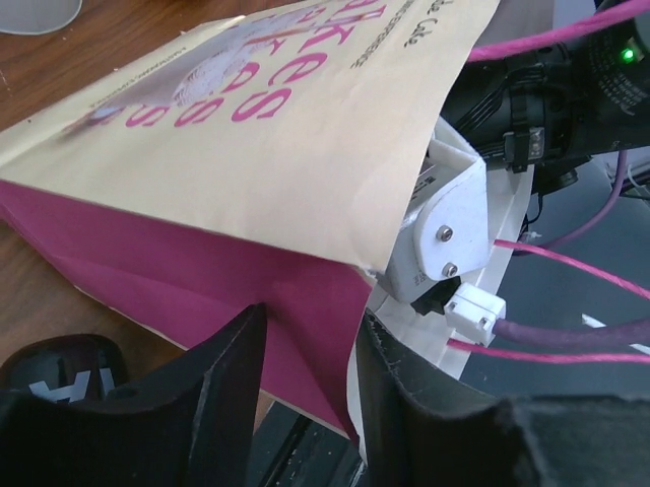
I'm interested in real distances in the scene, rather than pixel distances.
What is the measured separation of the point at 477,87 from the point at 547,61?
0.103ft

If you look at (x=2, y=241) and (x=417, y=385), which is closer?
(x=417, y=385)

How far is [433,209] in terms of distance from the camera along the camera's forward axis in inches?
5.05

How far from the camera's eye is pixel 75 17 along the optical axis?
348 mm

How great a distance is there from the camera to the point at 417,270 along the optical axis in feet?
0.462

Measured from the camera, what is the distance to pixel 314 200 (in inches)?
3.91

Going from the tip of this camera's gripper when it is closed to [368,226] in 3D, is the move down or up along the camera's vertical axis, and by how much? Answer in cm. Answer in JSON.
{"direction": "up", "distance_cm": 2.9}

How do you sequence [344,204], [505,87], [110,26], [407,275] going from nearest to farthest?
[344,204] → [407,275] → [505,87] → [110,26]

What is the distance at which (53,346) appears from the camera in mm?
231

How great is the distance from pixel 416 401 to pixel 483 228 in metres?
0.097

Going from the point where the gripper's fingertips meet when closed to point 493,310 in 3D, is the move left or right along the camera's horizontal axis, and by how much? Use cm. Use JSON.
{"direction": "right", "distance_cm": 6.9}

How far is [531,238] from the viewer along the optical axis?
1.814 ft

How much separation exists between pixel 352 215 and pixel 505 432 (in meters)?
0.065

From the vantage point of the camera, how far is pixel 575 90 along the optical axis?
173 millimetres

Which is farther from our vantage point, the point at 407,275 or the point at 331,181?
the point at 407,275

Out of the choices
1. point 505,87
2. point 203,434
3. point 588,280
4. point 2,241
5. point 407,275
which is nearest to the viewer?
point 203,434

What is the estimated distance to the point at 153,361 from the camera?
0.303 metres

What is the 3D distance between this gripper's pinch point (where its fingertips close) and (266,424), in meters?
0.224

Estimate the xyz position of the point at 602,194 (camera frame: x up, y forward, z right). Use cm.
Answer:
(9.0, 67.2, 46.6)

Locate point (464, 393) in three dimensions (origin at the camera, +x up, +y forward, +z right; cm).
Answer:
(-2.7, 7.3, 2.5)

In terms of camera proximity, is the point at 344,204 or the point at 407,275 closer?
the point at 344,204

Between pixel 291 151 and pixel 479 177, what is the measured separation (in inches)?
2.61

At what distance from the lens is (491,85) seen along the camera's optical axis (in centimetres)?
18.0

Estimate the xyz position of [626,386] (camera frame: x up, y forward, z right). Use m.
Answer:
(-0.194, 0.543, 0.409)

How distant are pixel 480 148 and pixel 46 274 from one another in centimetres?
30.4

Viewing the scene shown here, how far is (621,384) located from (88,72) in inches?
28.64

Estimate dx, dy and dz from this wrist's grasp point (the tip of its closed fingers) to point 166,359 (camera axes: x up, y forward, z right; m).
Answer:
(-0.064, 0.159, -0.121)
